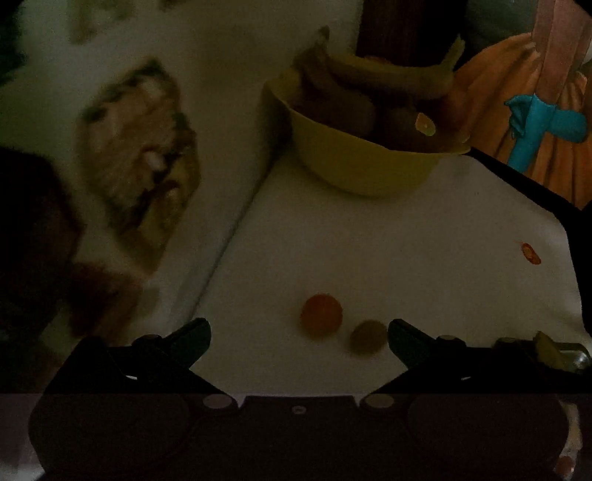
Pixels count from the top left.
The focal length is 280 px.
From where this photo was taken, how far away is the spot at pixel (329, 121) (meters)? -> Roughly 0.21 meters
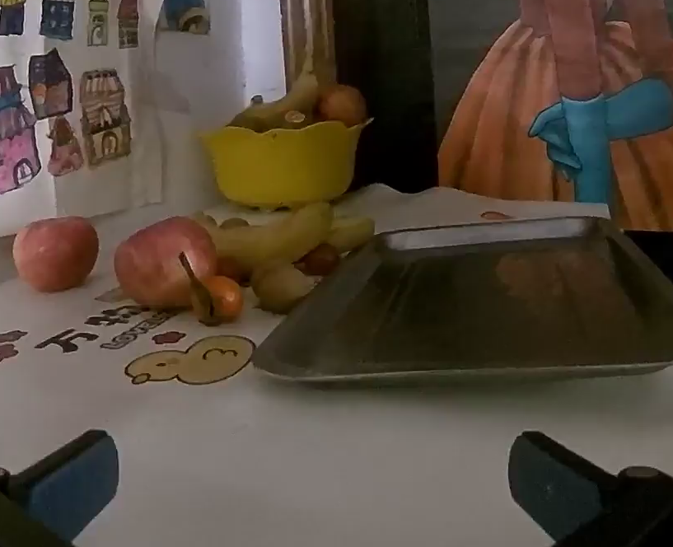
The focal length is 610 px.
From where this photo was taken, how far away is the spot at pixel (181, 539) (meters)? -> Roughly 0.17 meters
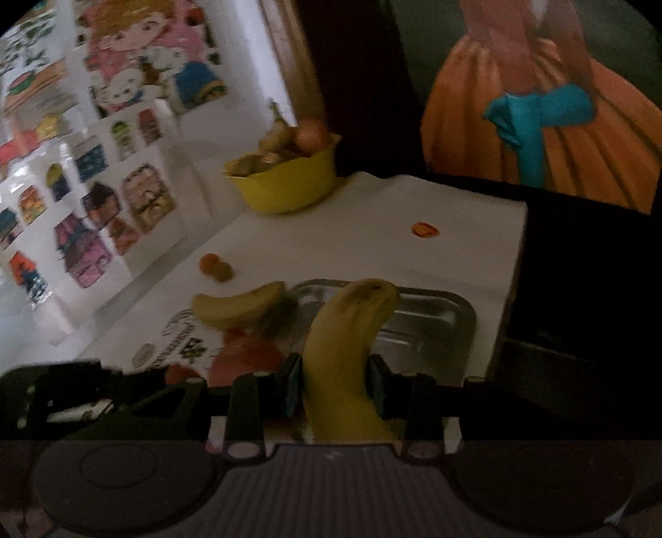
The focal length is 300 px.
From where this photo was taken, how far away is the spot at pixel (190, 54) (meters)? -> Roughly 0.39 meters
